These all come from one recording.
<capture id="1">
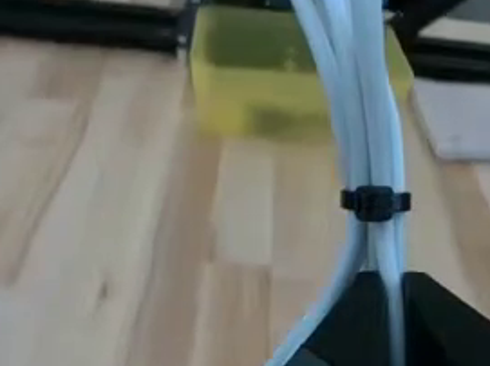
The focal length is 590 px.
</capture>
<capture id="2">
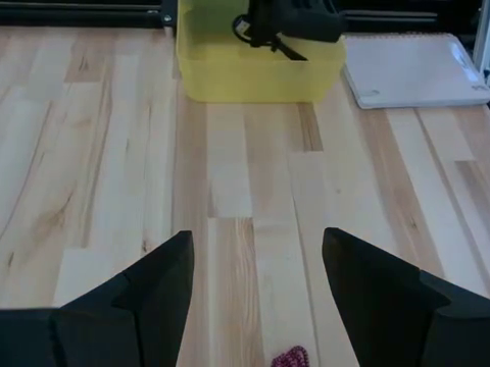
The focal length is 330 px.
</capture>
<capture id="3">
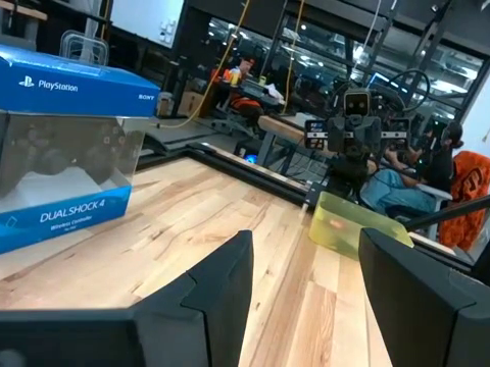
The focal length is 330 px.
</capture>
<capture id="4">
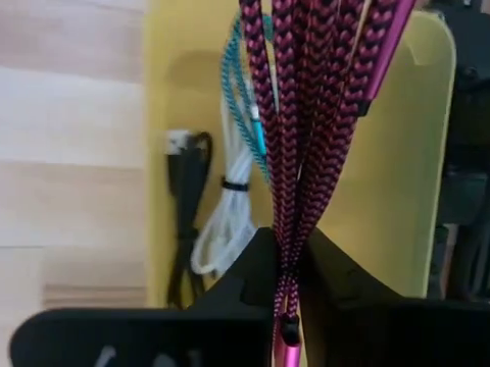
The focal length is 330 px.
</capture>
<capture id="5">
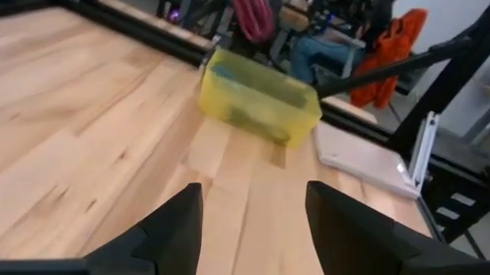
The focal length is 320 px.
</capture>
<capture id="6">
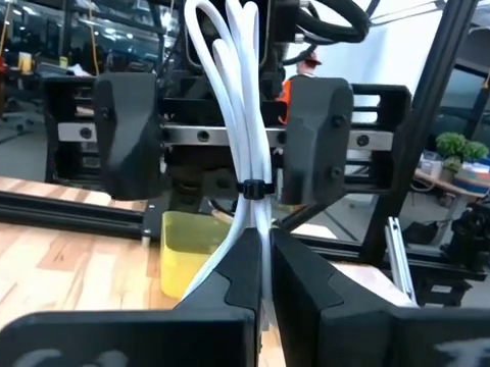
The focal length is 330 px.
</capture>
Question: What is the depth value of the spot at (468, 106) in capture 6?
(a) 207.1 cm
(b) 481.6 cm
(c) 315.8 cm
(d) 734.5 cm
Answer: b

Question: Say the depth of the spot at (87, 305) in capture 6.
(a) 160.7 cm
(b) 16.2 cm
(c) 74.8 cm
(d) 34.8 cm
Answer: d

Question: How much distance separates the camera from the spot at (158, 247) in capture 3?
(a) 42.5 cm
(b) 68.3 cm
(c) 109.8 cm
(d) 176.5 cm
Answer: a

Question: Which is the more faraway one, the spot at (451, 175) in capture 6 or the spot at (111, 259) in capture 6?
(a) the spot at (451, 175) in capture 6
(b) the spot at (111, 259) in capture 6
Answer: a

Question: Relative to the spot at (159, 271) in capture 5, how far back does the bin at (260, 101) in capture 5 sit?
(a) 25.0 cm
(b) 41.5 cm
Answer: b

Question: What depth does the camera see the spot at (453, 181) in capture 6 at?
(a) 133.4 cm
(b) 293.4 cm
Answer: b

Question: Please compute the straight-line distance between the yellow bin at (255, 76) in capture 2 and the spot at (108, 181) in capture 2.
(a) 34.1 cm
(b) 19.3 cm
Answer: b

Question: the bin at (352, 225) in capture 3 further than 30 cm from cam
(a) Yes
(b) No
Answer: a

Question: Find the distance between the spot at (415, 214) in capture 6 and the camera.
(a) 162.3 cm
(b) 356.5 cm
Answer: b

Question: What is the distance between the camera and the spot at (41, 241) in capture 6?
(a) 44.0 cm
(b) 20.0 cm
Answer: a

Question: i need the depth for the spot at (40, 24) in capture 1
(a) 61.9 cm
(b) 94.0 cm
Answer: a

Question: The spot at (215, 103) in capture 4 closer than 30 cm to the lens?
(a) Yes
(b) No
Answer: a

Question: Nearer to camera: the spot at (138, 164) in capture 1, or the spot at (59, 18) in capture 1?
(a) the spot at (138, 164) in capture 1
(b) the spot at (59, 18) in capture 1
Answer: a

